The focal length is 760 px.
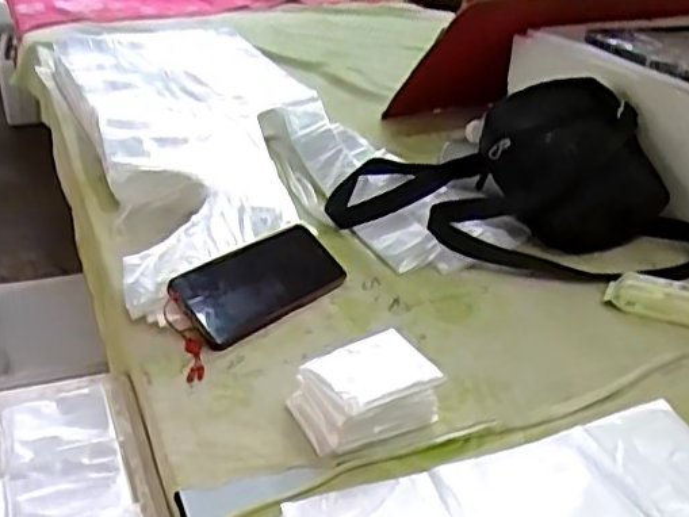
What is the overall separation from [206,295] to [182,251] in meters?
0.05

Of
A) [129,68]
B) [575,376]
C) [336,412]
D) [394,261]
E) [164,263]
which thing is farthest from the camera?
[129,68]

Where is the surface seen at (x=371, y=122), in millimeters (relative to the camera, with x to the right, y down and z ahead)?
(42, -210, 1177)

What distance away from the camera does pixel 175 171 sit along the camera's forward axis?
0.84 m

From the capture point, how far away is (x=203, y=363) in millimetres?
626

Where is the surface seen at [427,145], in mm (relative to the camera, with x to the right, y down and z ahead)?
(117, -161, 1090)

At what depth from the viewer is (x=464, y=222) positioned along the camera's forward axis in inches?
30.82

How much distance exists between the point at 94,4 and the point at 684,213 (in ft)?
4.96

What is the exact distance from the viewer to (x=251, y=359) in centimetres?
63.6

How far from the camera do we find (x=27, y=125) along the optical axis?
8.455 feet

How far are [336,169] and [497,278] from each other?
0.26 m

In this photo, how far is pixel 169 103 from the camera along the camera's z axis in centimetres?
105.9

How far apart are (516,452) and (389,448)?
89 millimetres

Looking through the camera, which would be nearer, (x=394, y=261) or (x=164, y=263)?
(x=164, y=263)

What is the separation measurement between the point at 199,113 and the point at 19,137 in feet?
5.96

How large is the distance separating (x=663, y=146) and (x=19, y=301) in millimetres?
1399

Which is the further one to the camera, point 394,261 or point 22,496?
point 394,261

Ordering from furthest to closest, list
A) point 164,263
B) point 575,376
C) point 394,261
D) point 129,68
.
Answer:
1. point 129,68
2. point 394,261
3. point 164,263
4. point 575,376

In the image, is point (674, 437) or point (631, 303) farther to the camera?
point (631, 303)

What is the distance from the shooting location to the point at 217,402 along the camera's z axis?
59.2 centimetres

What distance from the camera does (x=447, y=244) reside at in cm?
77.4

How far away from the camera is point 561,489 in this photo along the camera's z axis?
51.0 cm

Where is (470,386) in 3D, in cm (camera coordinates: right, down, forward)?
(9.8, 10.0, 60.1)
